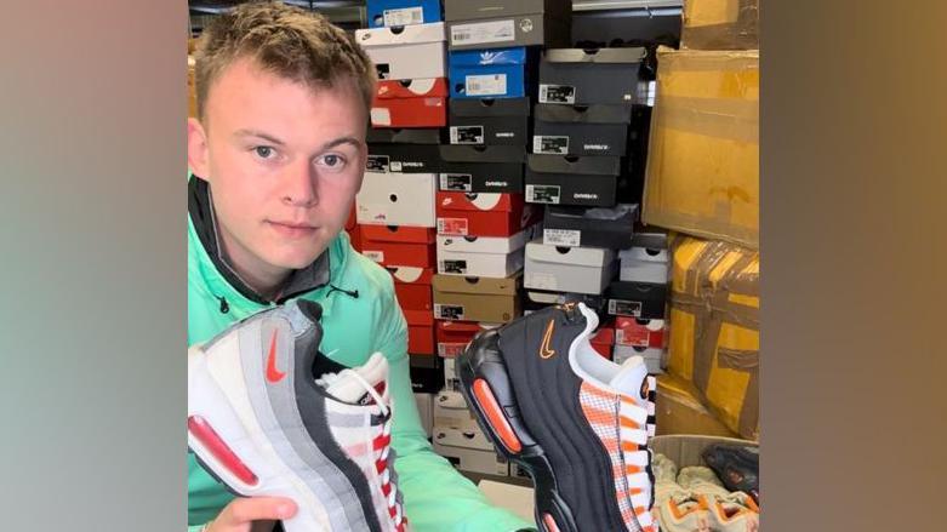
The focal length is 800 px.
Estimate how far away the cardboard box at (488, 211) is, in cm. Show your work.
Edges: (435, 213), (539, 216)
Actual size ≈ 22.3 cm
Apparent size = √((539 − 435)² + (216 − 213)²) = 104 px
Distance = focal length × actual size / apparent size = 800 × 22.3 / 104 = 171.5 cm
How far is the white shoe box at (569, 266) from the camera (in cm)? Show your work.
Edges: (524, 263), (614, 272)
Actual size ≈ 18.7 cm
Apparent size = √((614 − 524)² + (272 − 263)²) = 90 px
Distance = focal length × actual size / apparent size = 800 × 18.7 / 90 = 166.2 cm
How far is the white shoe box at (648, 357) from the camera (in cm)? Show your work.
Edges: (612, 356), (663, 361)
Actual size ≈ 10.2 cm
Apparent size = √((663 − 612)² + (361 − 356)²) = 51 px
Distance = focal length × actual size / apparent size = 800 × 10.2 / 51 = 160.0 cm
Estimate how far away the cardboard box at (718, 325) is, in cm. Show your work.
Edges: (725, 241), (725, 430)
Actual size ≈ 33.4 cm
Apparent size = 430 − 241 = 189 px
Distance = focal length × actual size / apparent size = 800 × 33.4 / 189 = 141.4 cm
